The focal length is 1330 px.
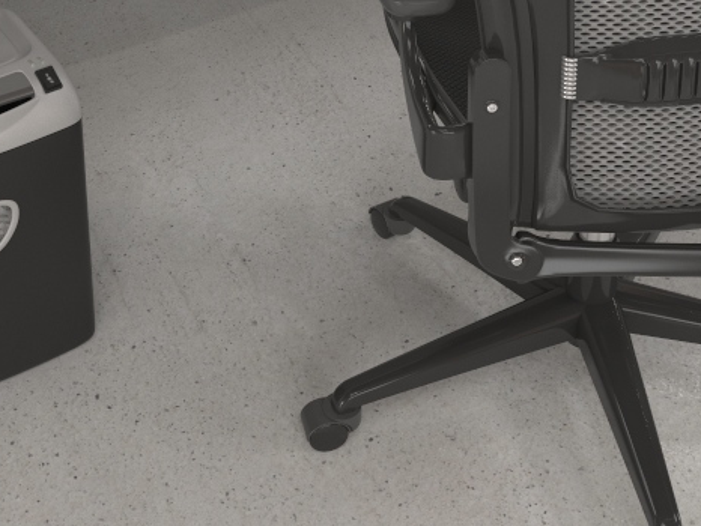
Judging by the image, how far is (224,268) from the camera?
2.07m

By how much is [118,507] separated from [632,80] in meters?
0.85

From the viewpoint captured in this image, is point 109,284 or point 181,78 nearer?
point 109,284

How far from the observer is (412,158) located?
90.4 inches

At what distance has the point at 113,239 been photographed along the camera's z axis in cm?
212

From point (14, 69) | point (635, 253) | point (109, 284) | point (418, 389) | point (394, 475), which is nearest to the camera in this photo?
point (635, 253)

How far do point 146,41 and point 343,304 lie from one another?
0.87m

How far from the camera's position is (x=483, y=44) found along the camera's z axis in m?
1.33

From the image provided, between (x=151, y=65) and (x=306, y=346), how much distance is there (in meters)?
0.84

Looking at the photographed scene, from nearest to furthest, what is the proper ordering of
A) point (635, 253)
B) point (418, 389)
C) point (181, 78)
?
point (635, 253) → point (418, 389) → point (181, 78)

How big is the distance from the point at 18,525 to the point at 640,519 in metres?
0.76

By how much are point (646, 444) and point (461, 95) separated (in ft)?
1.57

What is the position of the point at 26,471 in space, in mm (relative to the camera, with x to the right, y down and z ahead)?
(-421, 268, 1758)

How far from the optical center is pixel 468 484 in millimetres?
1748

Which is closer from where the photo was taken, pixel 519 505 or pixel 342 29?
pixel 519 505

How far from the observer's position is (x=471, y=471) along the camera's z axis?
69.5 inches

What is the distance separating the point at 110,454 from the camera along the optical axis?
1.78 m

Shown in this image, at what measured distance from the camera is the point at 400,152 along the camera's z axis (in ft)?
7.58

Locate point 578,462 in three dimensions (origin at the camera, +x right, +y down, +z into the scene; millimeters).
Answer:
(289, 250, 1779)

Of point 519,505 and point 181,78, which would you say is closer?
point 519,505

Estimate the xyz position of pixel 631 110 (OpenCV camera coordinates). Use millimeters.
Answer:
(284, -155, 1363)

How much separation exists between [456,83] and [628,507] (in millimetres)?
574

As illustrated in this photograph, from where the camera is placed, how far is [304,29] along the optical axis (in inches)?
104
